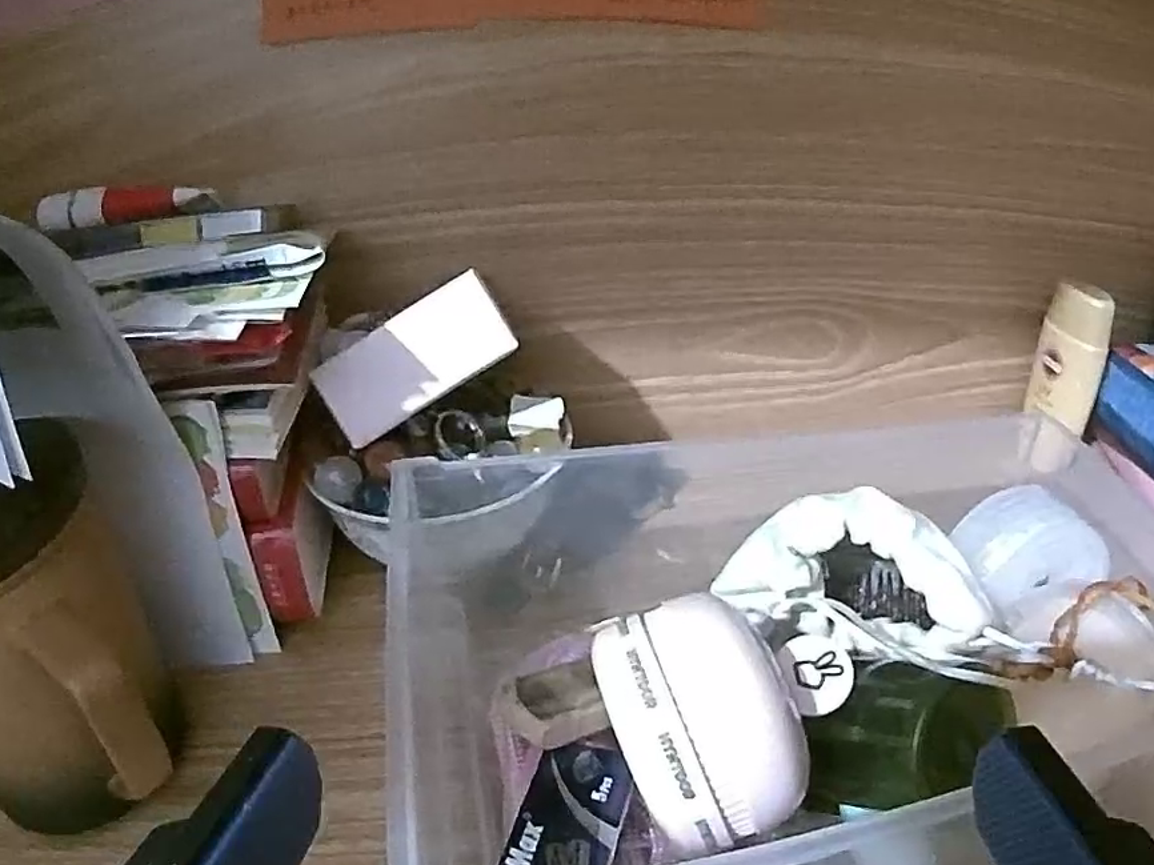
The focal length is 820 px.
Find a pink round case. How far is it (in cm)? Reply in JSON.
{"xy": [698, 712], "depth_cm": 16.8}
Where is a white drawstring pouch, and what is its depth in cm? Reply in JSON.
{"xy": [849, 559], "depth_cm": 21.4}
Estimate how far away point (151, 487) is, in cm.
23.8
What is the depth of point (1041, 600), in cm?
22.6
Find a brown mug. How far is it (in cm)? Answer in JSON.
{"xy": [9, 645], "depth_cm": 16.6}
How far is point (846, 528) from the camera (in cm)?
21.3
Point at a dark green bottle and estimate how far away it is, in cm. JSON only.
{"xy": [896, 732], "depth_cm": 18.5}
